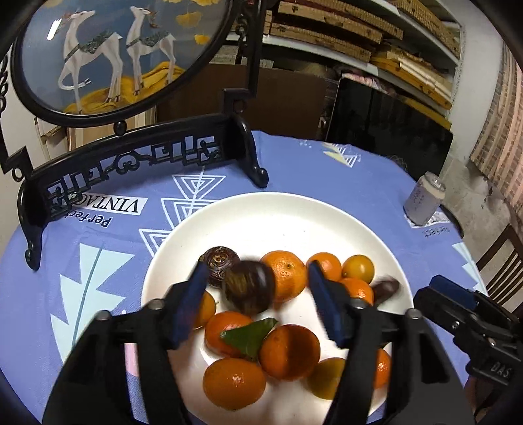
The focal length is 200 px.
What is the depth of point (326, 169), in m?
0.373
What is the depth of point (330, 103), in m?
0.847
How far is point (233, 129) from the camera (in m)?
0.290
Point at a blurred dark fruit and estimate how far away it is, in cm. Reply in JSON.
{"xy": [248, 287], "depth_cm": 13.1}
